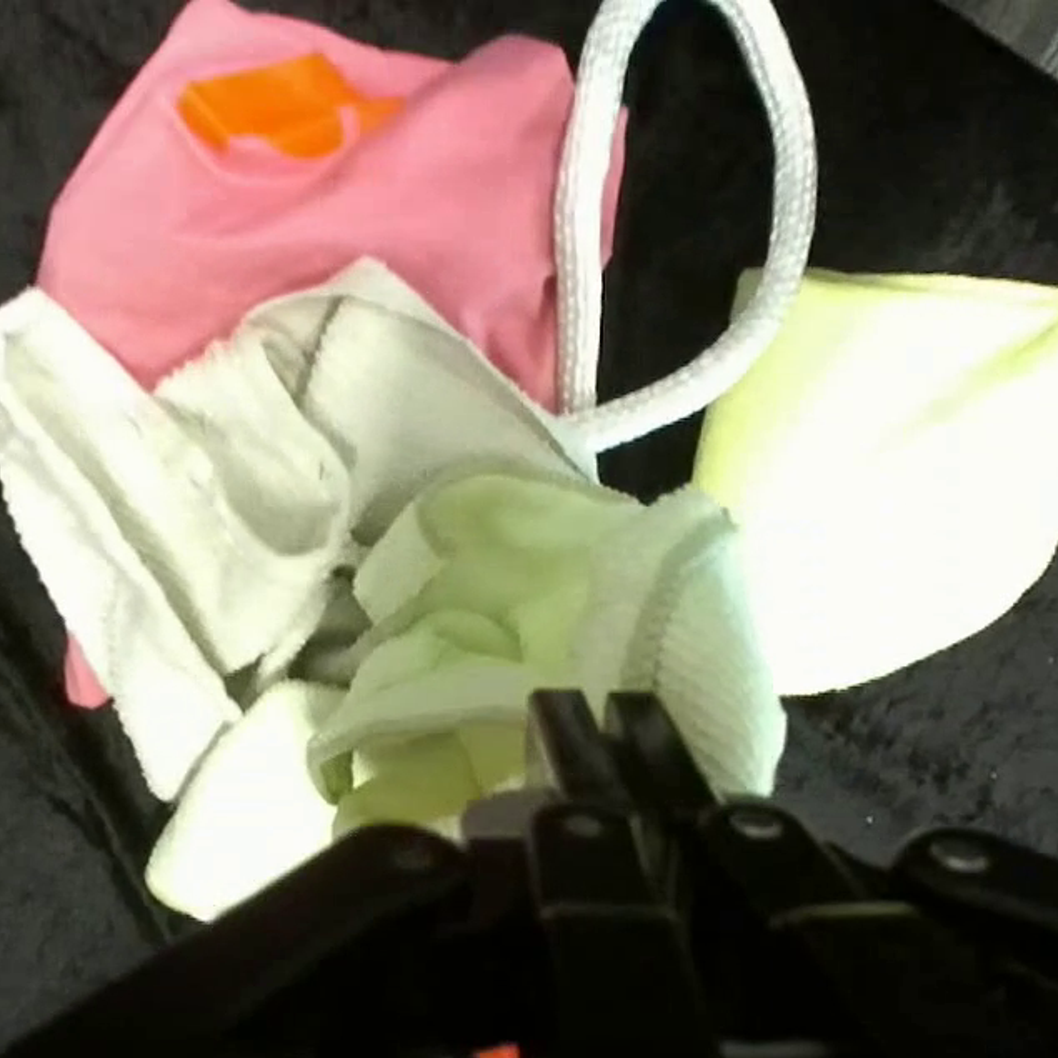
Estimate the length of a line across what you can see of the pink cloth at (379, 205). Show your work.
Actual size ≈ 14.3 cm
Opposite edges: (64, 187), (553, 216)
Size in pixels = √((553 − 64)² + (216 − 187)²) = 490 px
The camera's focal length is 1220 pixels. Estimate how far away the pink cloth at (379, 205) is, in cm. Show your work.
Depth = focal length × actual size / size in pixels = 1220 × 14.3 / 490 = 35.6 cm
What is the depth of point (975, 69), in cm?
43.0
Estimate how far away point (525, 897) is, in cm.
11.8
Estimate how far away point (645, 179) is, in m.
0.420
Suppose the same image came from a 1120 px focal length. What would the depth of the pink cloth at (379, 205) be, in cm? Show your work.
Depth = focal length × actual size / size in pixels = 1120 × 14.3 / 490 = 32.7 cm
